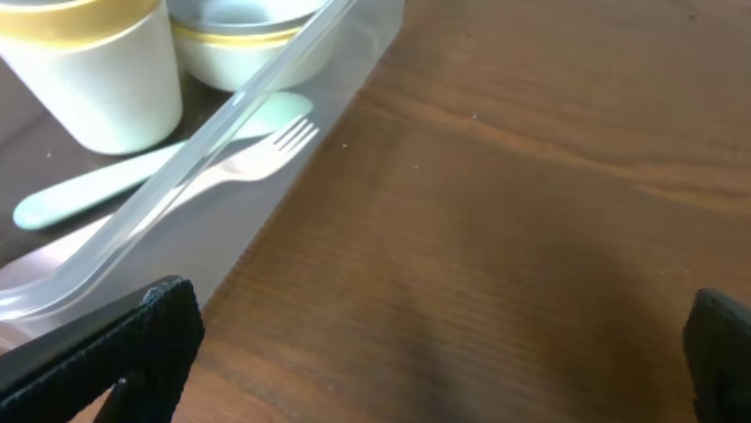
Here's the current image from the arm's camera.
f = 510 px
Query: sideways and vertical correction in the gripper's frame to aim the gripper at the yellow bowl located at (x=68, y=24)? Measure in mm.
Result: 147 millimetres left and 29 millimetres up.
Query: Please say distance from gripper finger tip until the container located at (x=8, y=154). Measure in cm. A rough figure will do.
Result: 30 centimetres.
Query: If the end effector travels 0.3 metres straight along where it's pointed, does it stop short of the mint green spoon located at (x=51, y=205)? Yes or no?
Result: No.
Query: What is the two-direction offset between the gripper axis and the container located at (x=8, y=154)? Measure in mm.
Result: 238 millimetres left and 53 millimetres down.
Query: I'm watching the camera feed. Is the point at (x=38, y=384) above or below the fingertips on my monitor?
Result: Below.
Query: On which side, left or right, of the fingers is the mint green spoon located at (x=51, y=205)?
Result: Left.
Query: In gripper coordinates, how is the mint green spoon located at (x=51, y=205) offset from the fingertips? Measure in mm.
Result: 191 millimetres left, 62 millimetres down and 140 millimetres forward.
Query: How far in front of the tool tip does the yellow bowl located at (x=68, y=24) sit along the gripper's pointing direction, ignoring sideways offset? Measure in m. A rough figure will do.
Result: 0.13 metres.
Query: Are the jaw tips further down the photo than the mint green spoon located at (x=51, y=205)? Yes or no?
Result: Yes.
